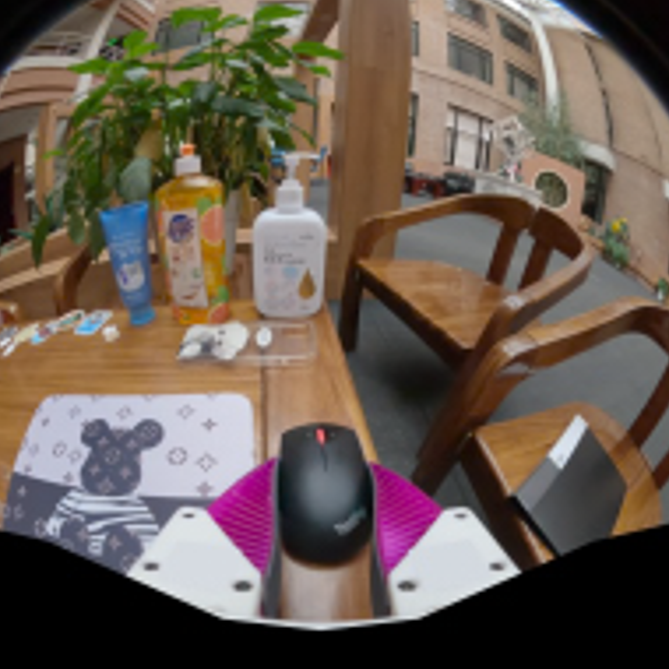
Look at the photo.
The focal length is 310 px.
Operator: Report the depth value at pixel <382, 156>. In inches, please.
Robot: 49.1 in.
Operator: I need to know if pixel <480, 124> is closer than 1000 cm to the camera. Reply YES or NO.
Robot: YES
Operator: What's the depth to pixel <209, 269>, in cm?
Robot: That's 32.8 cm.
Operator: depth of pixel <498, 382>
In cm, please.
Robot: The camera is 42.9 cm from pixel <498, 382>.
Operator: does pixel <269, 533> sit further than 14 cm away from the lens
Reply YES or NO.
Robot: NO
